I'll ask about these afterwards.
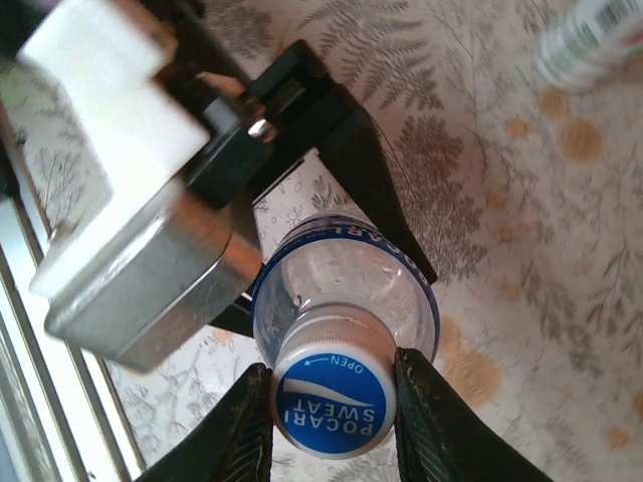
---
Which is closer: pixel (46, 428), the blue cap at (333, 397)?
the blue cap at (333, 397)
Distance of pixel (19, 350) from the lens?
31.3 cm
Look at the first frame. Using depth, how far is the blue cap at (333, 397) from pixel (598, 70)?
34.2 cm
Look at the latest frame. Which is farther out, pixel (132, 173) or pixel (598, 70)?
pixel (598, 70)
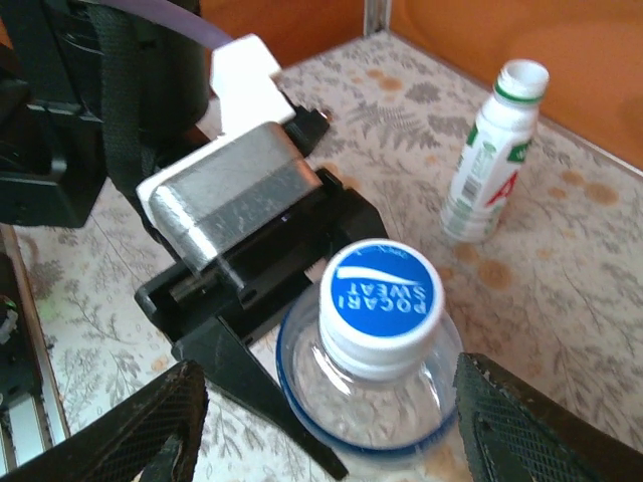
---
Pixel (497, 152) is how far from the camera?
35.0 cm
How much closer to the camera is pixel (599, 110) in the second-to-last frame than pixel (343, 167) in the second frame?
21.3 cm
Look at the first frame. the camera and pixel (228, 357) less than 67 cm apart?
yes
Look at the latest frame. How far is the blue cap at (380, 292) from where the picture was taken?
8.8 cm
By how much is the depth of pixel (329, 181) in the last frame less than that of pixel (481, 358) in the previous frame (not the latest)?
13.3 cm
